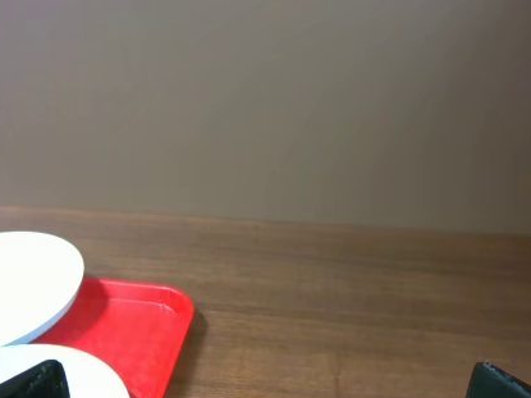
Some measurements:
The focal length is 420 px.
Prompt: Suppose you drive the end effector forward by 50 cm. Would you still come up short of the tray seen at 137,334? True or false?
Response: False

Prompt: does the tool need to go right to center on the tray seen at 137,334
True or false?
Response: False

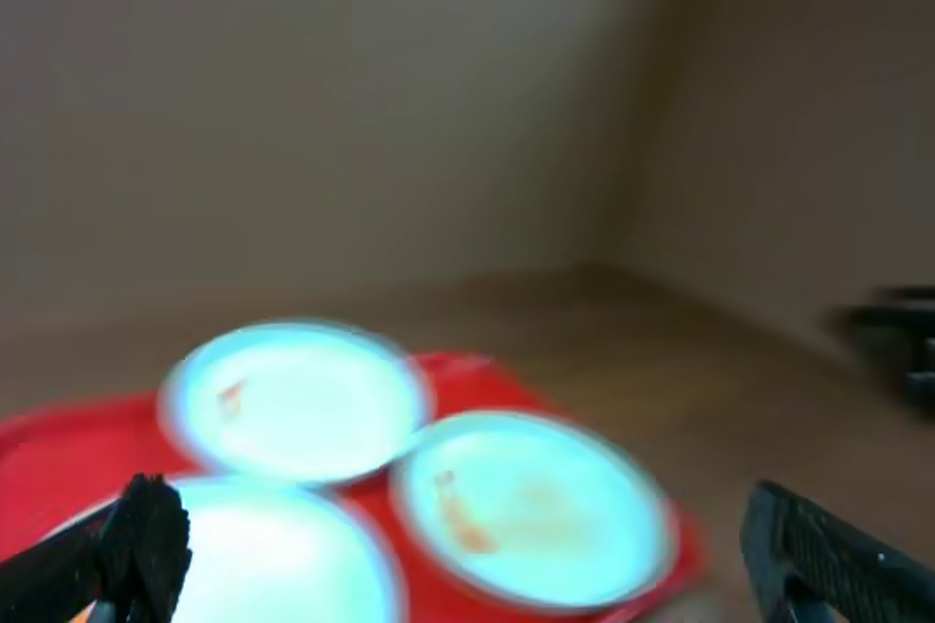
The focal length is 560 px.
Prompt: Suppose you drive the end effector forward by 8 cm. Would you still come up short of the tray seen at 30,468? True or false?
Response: True

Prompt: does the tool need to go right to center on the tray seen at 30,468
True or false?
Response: False

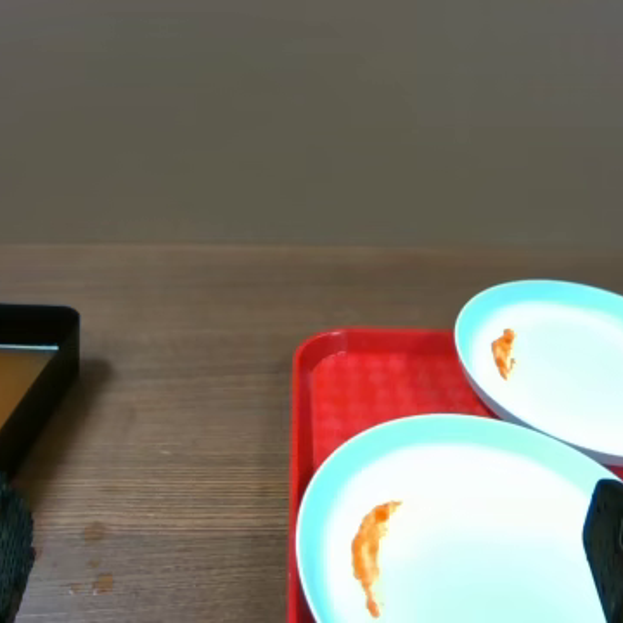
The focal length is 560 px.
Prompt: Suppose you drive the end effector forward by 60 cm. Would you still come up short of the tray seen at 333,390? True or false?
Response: False

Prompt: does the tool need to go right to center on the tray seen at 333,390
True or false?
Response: True

